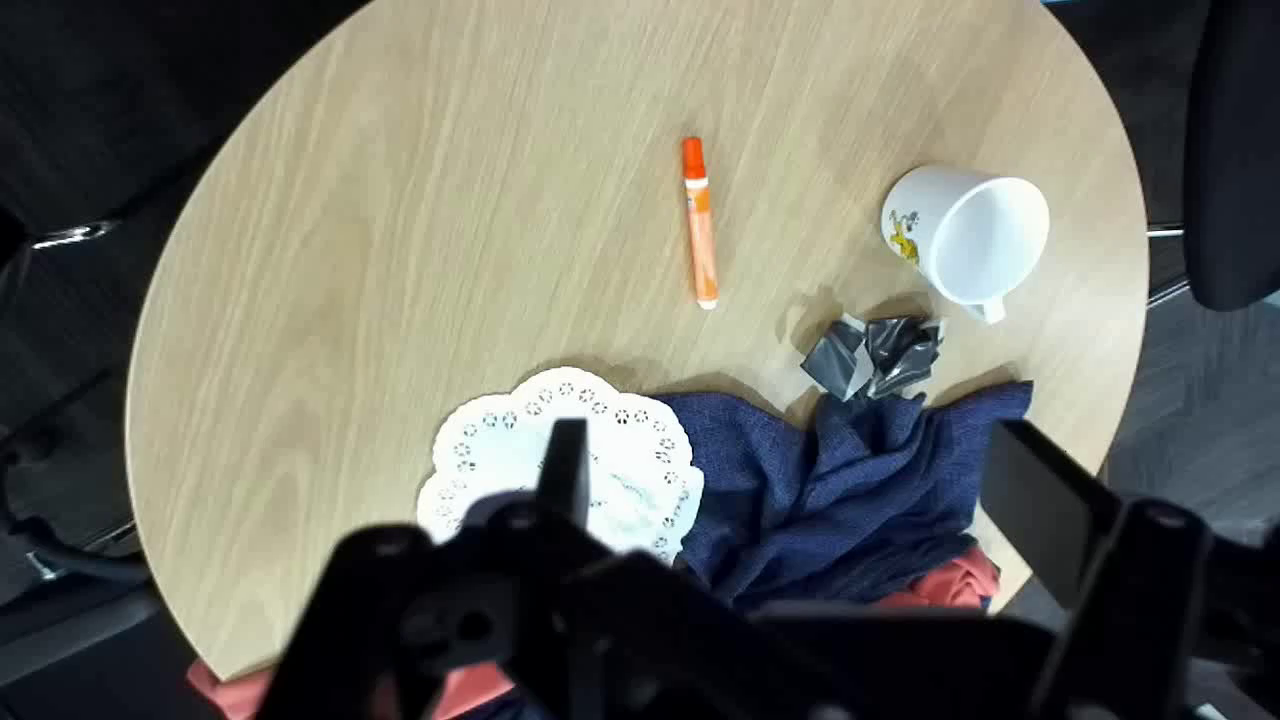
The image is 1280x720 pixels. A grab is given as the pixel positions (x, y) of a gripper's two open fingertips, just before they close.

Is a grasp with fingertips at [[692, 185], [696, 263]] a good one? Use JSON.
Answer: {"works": false, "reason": "too_narrow"}

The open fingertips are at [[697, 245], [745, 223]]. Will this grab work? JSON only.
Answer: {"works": false, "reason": "finger_hits_object"}

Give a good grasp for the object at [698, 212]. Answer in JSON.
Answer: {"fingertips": [[673, 230], [718, 219]]}

